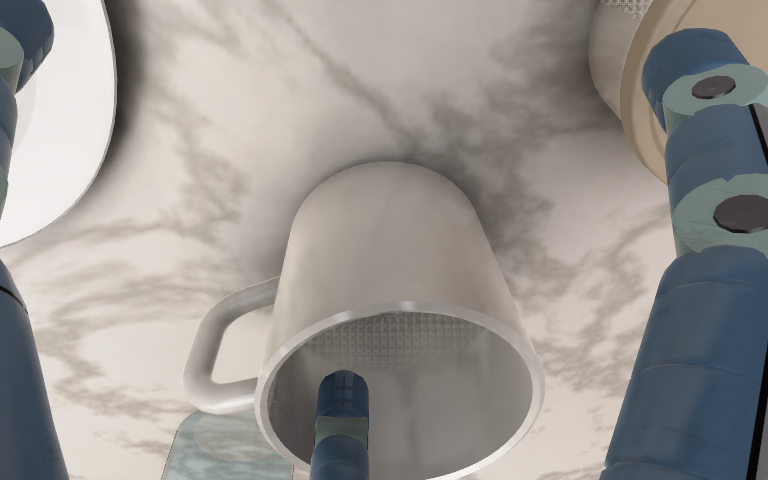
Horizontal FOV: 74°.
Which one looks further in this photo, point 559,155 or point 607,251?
point 607,251

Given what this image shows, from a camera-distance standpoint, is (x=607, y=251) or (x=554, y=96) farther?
(x=607, y=251)

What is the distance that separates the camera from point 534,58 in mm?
198

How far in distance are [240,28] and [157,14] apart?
29 millimetres

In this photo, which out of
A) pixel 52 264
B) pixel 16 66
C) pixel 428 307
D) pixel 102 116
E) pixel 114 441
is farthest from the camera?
pixel 114 441

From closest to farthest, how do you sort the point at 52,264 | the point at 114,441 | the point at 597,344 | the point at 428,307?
the point at 428,307 → the point at 52,264 → the point at 597,344 → the point at 114,441

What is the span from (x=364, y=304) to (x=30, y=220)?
0.159 meters

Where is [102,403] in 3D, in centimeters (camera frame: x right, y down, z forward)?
(-16.5, 9.6, 29.9)

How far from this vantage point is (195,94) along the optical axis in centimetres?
19.9

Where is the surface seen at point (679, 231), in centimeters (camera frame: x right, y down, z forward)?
(4.2, -0.1, 7.2)

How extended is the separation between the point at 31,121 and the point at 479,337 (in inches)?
7.63

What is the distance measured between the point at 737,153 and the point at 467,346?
0.519 ft

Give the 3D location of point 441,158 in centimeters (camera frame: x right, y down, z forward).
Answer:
(2.5, -3.5, 22.0)

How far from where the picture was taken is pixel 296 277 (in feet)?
0.564

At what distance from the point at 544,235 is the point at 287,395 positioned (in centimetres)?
14.1

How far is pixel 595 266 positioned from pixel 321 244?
0.154 meters

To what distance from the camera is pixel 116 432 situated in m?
0.315

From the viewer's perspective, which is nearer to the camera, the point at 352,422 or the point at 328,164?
the point at 352,422

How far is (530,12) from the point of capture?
0.618ft

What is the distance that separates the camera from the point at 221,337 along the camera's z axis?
0.211 metres

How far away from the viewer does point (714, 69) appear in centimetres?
9.5

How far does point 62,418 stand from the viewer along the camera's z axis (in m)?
0.305

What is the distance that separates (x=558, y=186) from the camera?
23.1cm
